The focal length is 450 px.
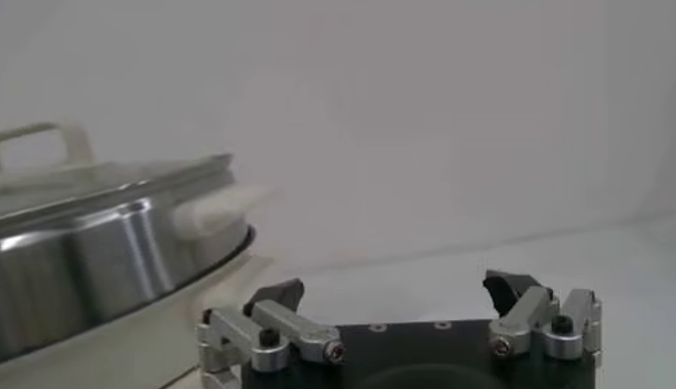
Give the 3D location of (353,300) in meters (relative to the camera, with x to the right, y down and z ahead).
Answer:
(0.021, 0.133, 0.567)

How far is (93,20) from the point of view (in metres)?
0.699

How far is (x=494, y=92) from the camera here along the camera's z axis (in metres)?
0.596

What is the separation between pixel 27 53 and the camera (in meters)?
0.740

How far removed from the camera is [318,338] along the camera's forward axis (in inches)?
5.78

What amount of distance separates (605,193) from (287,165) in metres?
0.466

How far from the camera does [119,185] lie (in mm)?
293

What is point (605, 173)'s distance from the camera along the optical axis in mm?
599

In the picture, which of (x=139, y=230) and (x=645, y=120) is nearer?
(x=139, y=230)

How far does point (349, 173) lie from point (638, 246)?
0.396 m

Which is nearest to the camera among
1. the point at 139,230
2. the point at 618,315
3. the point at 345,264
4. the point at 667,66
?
the point at 139,230

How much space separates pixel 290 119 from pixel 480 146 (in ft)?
0.923

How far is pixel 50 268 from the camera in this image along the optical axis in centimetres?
26.7

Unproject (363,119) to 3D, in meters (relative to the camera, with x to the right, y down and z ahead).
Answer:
(0.037, -0.109, 0.644)

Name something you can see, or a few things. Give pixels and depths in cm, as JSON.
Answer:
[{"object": "steamer", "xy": [70, 269], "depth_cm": 27.2}]

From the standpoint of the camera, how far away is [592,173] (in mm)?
602

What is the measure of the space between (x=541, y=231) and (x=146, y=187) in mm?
546

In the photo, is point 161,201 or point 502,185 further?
point 502,185
